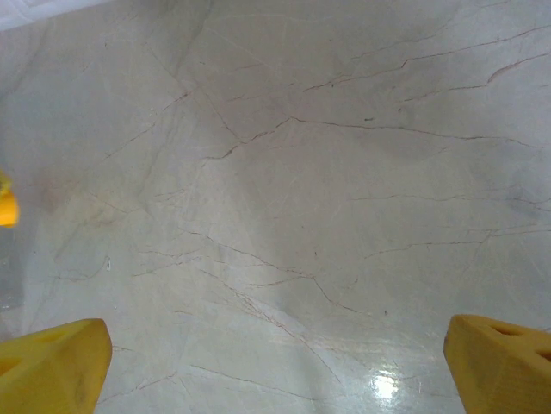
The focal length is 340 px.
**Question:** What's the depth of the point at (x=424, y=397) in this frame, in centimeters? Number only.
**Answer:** 15.4

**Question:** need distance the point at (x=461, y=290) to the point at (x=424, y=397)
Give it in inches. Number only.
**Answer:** 2.1

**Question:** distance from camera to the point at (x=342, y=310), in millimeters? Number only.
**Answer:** 174

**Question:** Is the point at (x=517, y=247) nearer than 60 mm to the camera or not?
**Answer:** No.

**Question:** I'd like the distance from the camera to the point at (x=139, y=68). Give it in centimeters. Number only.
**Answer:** 24.7

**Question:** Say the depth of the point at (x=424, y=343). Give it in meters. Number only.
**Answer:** 0.153

